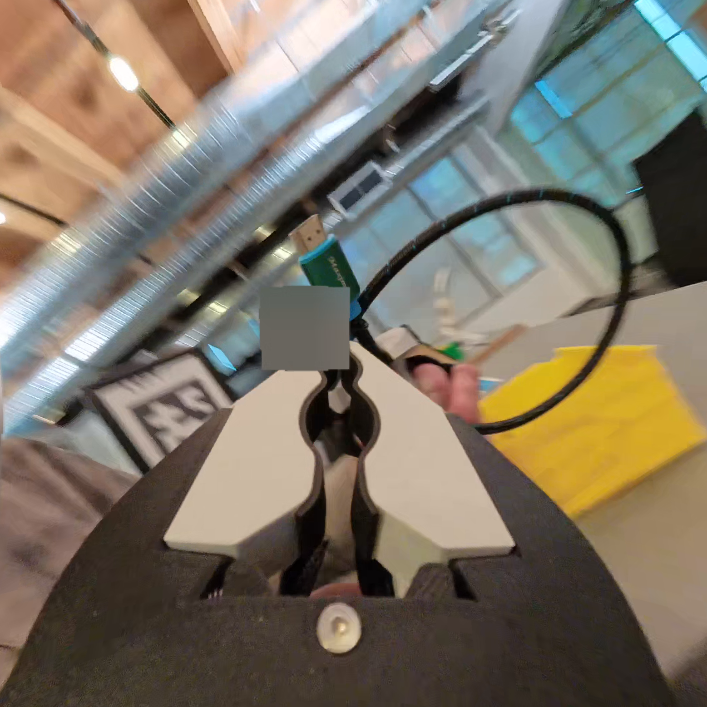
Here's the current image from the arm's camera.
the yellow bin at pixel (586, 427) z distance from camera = 0.36 m
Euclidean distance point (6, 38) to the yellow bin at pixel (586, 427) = 3.14 m
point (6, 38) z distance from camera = 1.97 m
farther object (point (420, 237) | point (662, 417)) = Point (662, 417)
